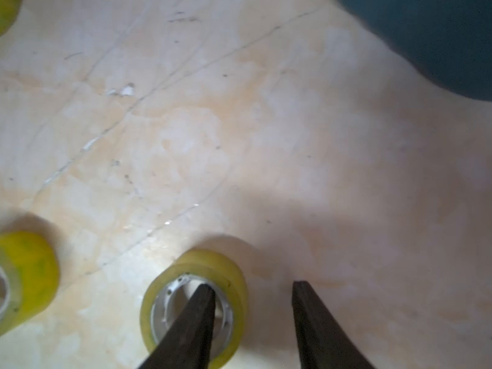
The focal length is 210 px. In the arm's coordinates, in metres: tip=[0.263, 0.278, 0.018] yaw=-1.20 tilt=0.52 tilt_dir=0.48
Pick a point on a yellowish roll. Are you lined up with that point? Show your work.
Yellowish roll: at (6, 267)
Going straight down, the gripper lands at: (250, 300)
Offset right in the picture: about -0.110 m
Offset up in the picture: about 0.014 m
Picture right, in the arm's axes = (cos(yaw), sin(yaw)) = (cos(-1.20), sin(-1.20)) = (0.362, -0.932)
Picture up, in the arm's axes = (-sin(yaw), cos(yaw)) = (0.932, 0.362)
Move = offset right * picture right + offset up * picture up = -0.110 * (0.362, -0.932) + 0.014 * (0.932, 0.362) = (-0.027, 0.108) m
New position = tip + move = (0.263, 0.278) + (-0.027, 0.108) = (0.236, 0.386) m
Length of the move = sqrt((-0.027)^2 + 0.108^2) = 0.111 m
Lined up (within 0.02 m)? 0.111 >= 0.02, so no
